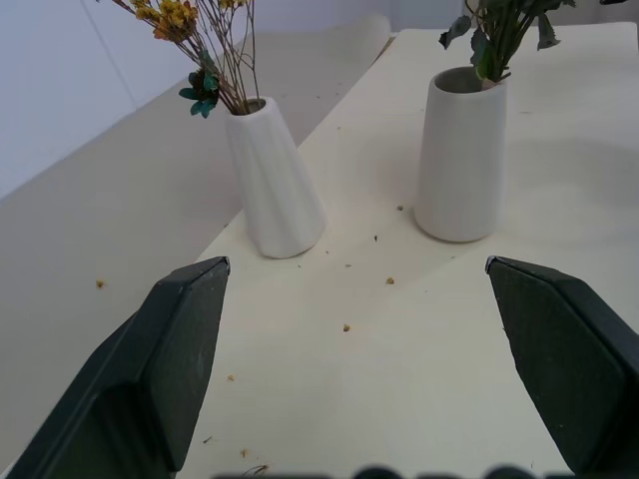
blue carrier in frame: 0
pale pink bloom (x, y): No pale pink bloom in view
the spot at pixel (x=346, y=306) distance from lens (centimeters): 34
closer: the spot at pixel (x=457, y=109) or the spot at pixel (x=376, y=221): spot at pixel (x=457, y=109)
